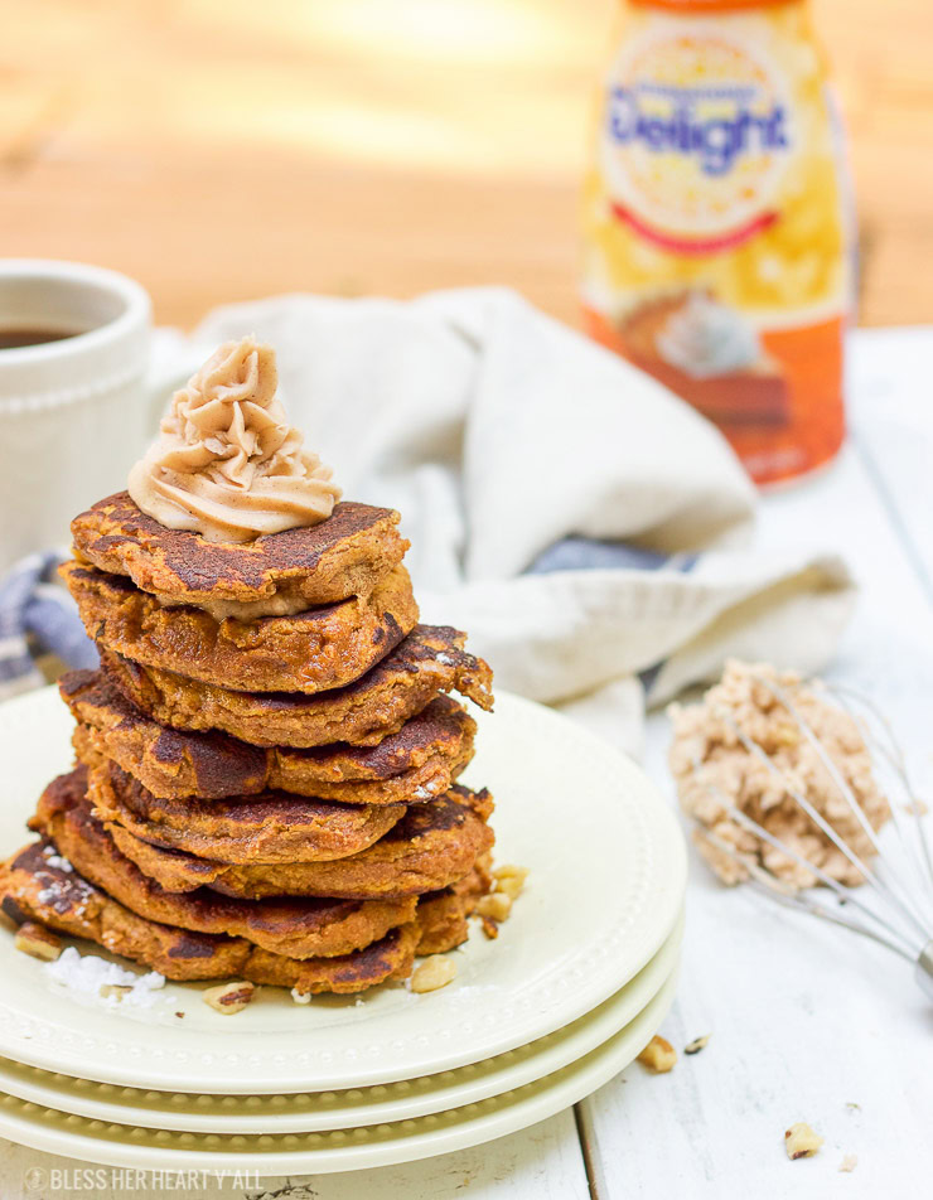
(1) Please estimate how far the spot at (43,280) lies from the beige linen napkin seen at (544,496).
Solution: around 18.5 centimetres
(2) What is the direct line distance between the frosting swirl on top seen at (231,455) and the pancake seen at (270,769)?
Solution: around 7.5 centimetres
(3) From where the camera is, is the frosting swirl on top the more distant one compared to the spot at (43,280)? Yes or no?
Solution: no
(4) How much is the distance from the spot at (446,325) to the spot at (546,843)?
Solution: around 32.5 centimetres
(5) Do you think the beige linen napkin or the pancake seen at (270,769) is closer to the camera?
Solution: the pancake
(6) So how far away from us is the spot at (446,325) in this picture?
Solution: around 86.8 centimetres
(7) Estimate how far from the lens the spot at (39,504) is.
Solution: around 75.2 centimetres
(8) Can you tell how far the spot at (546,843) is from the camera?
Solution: around 59.0 centimetres
